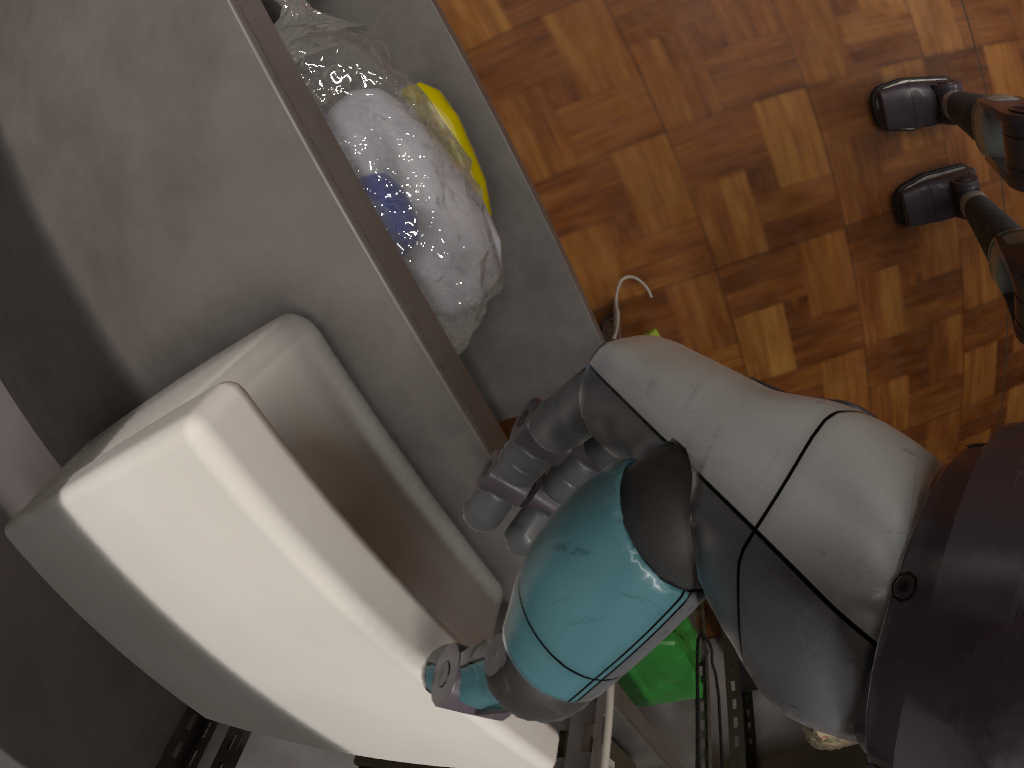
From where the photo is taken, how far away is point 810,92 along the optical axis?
0.735m

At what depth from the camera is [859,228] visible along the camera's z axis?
84.6 centimetres

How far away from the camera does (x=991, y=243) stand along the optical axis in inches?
20.08

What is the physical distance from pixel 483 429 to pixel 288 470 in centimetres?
17.4

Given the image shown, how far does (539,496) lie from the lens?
9.01 inches

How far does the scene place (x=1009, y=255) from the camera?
45.4 centimetres

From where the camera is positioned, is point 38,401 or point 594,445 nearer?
point 594,445

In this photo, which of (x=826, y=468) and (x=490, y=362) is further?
(x=490, y=362)

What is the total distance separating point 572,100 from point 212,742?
1.254m

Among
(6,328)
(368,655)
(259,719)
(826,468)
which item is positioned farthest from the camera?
(6,328)

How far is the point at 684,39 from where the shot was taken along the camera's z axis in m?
0.738

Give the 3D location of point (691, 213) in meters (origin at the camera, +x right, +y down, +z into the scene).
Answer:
(0.343, -0.326, 0.911)

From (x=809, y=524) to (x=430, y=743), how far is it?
0.277m

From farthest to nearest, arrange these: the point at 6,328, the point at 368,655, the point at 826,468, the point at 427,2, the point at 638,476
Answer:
the point at 427,2
the point at 6,328
the point at 368,655
the point at 638,476
the point at 826,468

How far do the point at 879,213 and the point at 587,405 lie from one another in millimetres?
1047

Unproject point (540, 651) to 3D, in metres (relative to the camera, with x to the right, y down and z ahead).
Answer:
(0.006, 0.058, 0.103)

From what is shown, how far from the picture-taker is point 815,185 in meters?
0.826

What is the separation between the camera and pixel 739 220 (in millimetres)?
898

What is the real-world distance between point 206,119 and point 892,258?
116.2cm

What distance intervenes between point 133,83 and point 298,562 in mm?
305

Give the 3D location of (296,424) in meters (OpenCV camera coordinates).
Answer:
(-0.112, 0.021, 0.253)

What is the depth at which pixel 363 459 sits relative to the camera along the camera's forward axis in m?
0.294

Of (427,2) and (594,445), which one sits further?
(427,2)
